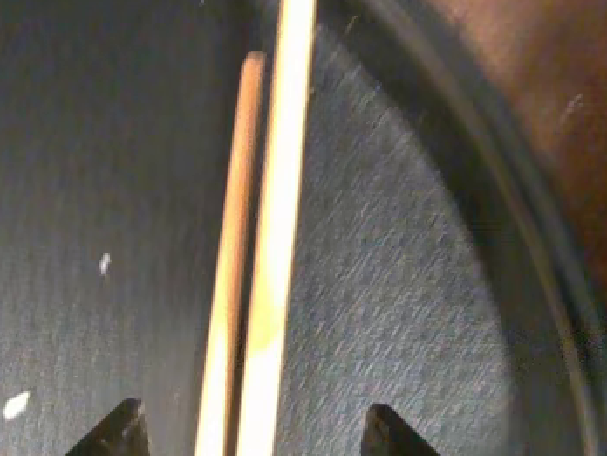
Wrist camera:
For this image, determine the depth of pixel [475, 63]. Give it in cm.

12 cm.

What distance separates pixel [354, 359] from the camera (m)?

0.14 m.

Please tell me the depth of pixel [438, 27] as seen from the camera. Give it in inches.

5 in.

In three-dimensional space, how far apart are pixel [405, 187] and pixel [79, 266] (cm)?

8 cm.

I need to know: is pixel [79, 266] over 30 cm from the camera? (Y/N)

N.

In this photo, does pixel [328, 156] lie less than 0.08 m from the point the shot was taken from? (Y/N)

N.

